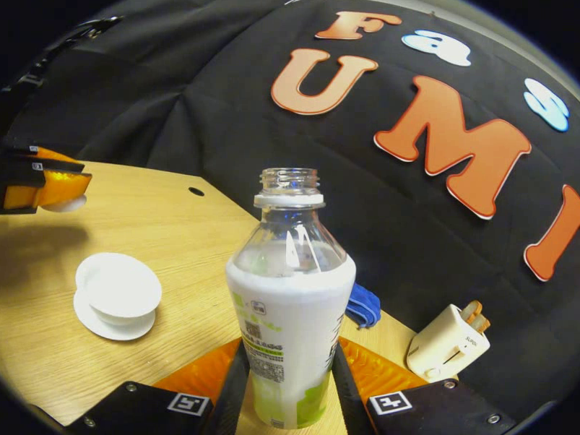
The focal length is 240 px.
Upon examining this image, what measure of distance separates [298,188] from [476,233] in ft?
1.69

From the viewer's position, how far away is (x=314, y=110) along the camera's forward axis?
0.55 m

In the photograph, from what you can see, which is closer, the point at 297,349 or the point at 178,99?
the point at 297,349

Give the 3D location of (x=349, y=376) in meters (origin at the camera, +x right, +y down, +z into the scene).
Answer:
(0.029, 0.084, 0.083)

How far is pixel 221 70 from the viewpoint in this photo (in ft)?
2.08

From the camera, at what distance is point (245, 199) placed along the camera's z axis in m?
0.67

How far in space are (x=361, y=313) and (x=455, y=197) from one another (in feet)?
1.15

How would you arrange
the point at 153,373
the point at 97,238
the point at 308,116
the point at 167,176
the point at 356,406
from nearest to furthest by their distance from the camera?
the point at 356,406 < the point at 153,373 < the point at 97,238 < the point at 308,116 < the point at 167,176

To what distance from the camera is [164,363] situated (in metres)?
0.16

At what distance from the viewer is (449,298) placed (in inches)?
16.99

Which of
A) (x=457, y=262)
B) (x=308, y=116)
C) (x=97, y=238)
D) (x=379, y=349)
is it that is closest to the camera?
(x=97, y=238)

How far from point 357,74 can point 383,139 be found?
234mm

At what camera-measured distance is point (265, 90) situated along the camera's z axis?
1.983ft

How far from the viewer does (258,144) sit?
629 millimetres

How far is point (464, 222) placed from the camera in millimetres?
412

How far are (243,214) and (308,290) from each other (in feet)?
1.91

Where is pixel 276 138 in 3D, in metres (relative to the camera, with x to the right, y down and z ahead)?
(-0.036, -0.246, 0.603)

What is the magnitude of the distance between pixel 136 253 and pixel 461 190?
0.64m

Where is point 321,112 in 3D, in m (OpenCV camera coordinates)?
(0.079, -0.309, 0.542)

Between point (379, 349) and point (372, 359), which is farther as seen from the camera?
point (379, 349)

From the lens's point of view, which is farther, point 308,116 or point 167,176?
point 167,176

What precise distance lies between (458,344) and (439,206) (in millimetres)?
325

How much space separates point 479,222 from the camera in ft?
1.29
